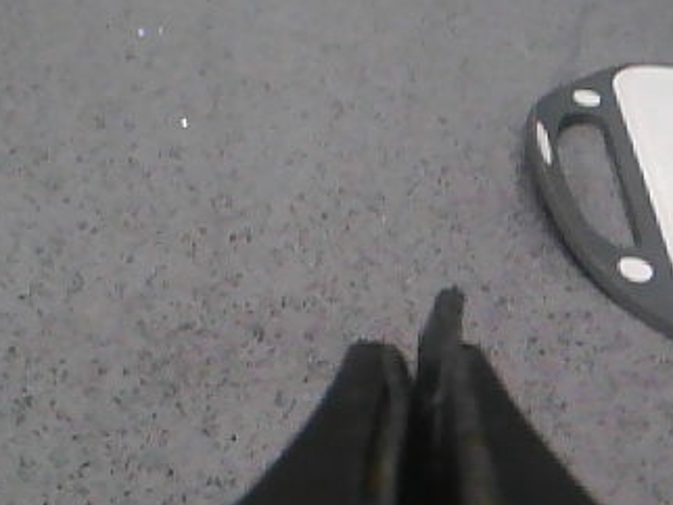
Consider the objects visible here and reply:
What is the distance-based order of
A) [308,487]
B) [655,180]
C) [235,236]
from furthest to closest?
[655,180], [235,236], [308,487]

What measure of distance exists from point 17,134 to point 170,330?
0.164m

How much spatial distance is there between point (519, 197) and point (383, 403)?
407 mm

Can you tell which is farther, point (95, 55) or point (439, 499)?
point (95, 55)

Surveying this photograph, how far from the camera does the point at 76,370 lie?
40.1cm

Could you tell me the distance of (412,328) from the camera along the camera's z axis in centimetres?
42.3

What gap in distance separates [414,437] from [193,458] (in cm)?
26.7

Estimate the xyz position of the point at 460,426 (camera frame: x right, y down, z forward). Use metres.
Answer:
(0.012, 0.016, 0.097)

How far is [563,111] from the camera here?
0.544 metres

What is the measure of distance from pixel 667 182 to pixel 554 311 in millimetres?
117

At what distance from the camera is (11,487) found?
14.15 inches

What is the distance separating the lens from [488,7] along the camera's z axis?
2.181ft

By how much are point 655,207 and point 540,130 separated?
6.8cm

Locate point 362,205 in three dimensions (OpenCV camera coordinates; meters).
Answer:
(0.012, -0.022, 0.487)

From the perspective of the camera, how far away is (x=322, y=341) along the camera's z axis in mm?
416

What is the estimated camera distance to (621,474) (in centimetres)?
36.9

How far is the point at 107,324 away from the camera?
0.420 m

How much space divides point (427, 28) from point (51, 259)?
0.295 m

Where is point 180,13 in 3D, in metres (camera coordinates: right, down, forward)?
(-0.095, -0.147, 0.632)

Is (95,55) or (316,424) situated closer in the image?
(316,424)

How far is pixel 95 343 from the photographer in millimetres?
411

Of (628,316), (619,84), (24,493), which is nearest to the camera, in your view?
(24,493)

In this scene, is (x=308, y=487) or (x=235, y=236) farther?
(x=235, y=236)
